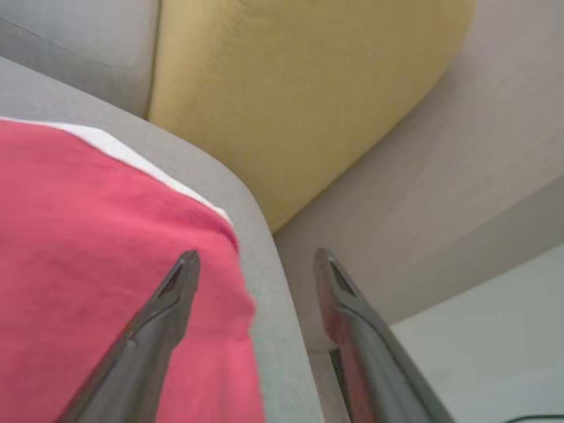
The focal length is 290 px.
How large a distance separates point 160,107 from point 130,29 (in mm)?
159

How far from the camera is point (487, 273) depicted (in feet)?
1.73

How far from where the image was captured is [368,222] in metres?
0.50

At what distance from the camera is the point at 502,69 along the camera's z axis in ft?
1.37

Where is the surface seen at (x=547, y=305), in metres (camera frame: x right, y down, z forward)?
(0.442, 0.156, 0.497)

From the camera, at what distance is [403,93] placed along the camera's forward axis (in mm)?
419

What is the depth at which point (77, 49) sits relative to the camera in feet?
1.08

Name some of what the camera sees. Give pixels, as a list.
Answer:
- red garment (23, 265)

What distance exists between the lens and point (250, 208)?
13.09 inches

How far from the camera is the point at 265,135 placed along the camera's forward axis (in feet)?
1.32

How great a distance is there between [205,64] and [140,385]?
0.37m

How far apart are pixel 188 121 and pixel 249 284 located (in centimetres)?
25.1

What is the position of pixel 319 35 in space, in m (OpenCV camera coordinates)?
(0.041, -0.192, 0.336)

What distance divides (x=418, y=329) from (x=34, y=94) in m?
0.72

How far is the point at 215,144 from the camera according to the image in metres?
0.40

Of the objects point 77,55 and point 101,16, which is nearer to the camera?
point 77,55

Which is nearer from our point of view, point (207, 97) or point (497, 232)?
point (207, 97)

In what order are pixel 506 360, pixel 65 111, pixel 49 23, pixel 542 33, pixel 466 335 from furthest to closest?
pixel 466 335, pixel 506 360, pixel 542 33, pixel 49 23, pixel 65 111
